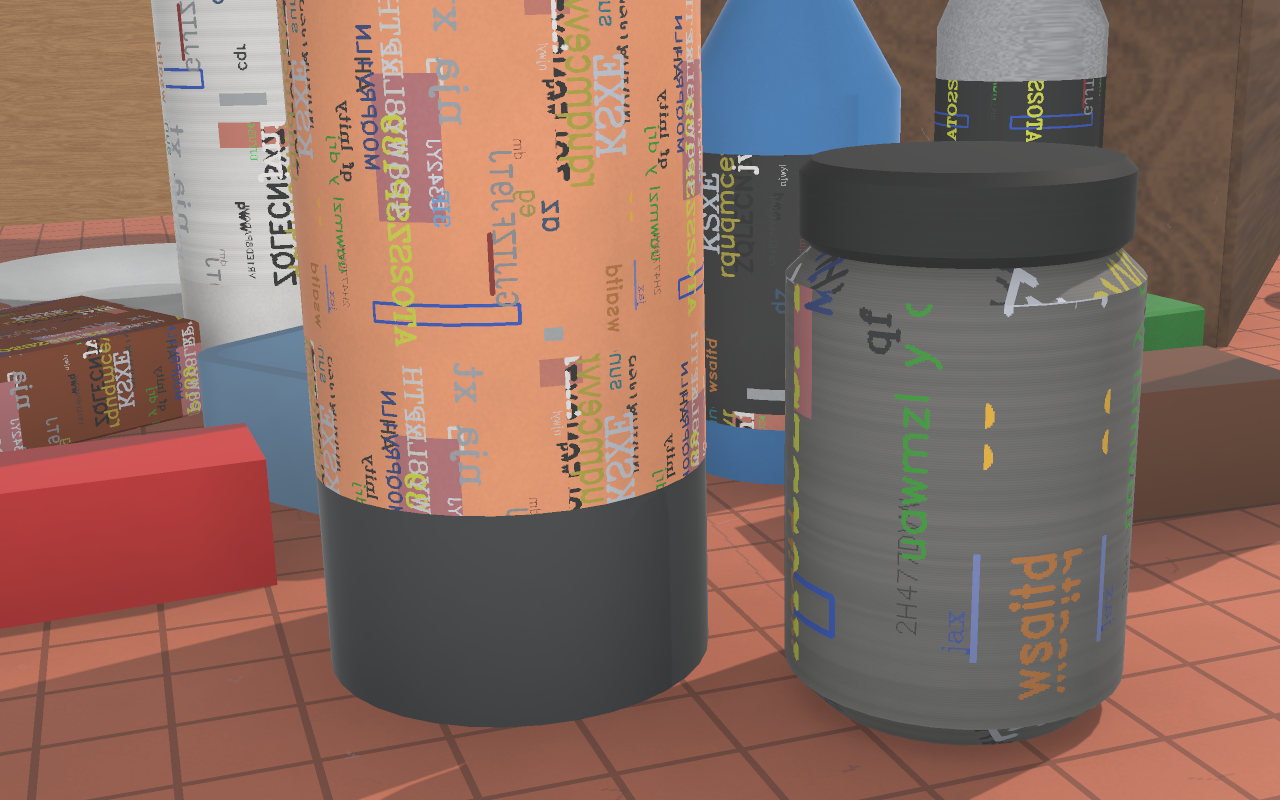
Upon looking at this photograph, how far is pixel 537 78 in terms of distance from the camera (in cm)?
24.4

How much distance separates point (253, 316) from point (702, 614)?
0.242 metres

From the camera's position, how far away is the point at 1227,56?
51.6 centimetres

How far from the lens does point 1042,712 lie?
0.255 meters

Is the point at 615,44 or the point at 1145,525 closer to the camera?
the point at 615,44

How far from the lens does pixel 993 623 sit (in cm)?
24.9

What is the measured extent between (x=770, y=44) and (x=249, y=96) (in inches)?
6.90

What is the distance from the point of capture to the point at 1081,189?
0.236m

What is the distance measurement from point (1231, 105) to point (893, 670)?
13.44 inches

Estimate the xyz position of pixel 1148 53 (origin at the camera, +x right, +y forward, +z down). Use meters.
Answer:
(0.177, 0.527, -0.120)

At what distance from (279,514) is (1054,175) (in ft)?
0.749

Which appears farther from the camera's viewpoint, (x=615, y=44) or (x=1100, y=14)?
(x=1100, y=14)

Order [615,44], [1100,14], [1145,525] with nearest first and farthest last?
[615,44] → [1145,525] → [1100,14]

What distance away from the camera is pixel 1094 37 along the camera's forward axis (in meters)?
0.473

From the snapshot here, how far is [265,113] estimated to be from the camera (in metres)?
0.467

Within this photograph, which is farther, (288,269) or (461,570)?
(288,269)

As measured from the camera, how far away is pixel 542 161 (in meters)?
0.247

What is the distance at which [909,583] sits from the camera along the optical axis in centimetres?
25.0

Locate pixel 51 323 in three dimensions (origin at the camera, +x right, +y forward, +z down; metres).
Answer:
(-0.187, 0.482, -0.024)

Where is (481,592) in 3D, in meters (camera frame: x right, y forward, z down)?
(-0.028, 0.265, 0.034)

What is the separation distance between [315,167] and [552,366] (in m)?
0.053

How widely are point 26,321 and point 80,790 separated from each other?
0.885 ft

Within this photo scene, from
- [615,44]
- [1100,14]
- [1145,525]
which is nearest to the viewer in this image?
[615,44]
